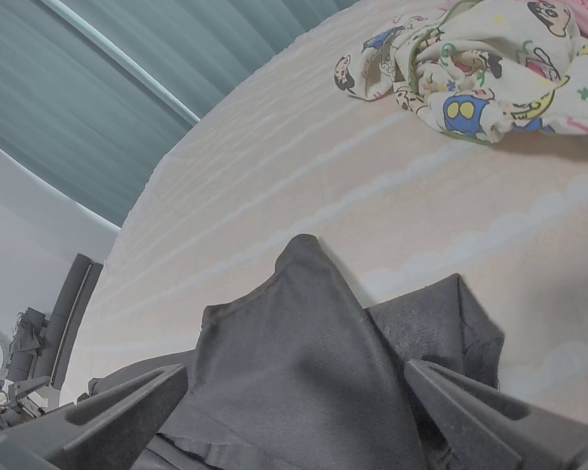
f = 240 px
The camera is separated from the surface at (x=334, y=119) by 11 in.
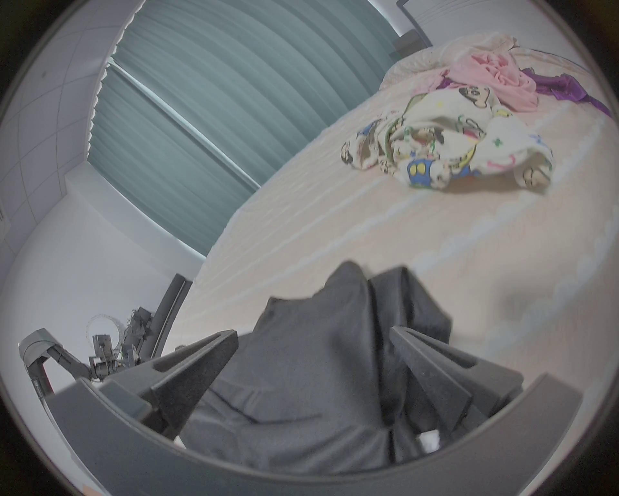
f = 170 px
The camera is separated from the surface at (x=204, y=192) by 63 in.
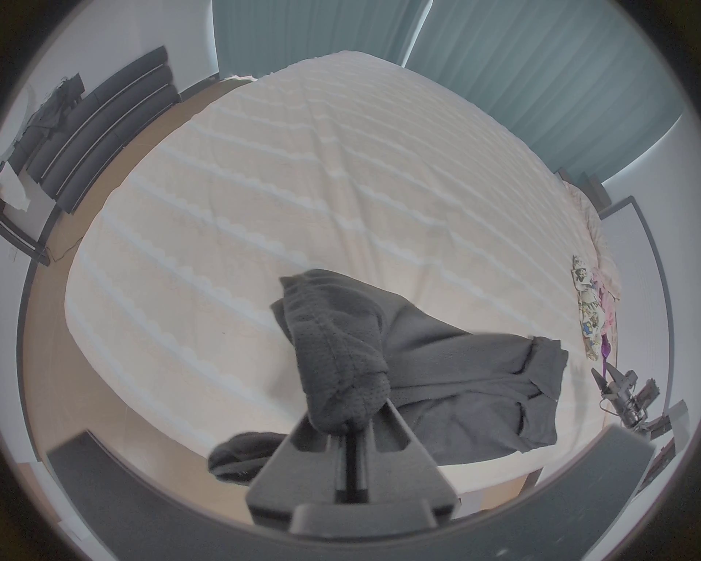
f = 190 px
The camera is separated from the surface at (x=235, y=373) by 7 in.
